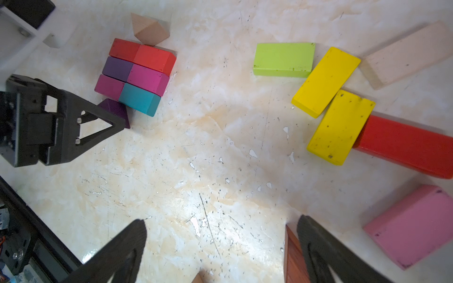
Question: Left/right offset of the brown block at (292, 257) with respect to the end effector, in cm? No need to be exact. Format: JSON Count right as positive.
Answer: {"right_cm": 6}

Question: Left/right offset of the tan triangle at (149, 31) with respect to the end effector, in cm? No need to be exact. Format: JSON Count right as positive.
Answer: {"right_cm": -11}

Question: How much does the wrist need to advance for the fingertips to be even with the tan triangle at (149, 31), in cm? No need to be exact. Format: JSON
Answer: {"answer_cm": 20}

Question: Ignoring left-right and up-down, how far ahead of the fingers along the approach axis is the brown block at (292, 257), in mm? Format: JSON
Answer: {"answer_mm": 14}

